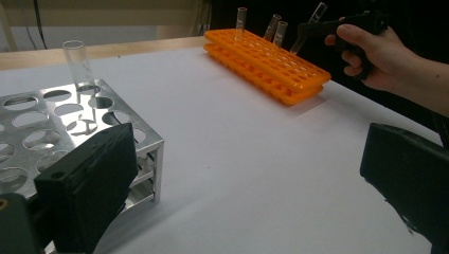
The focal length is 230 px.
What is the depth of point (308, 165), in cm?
29.1
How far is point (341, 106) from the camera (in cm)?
44.5
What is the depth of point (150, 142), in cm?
16.3
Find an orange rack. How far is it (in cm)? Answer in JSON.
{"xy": [274, 70], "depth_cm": 39.0}
